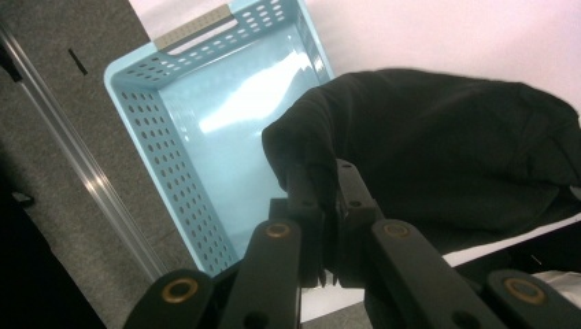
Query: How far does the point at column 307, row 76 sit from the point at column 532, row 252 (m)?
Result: 0.540 m.
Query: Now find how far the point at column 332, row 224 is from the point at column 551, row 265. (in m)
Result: 0.646 m.
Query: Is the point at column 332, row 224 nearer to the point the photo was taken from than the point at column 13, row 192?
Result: Yes.
